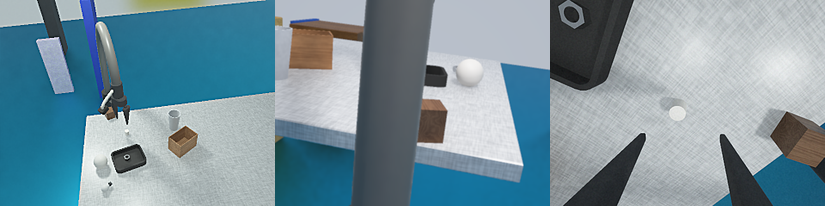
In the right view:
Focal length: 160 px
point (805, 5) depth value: 0.178 meters
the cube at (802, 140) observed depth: 0.196 meters
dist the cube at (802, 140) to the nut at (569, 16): 0.328 meters
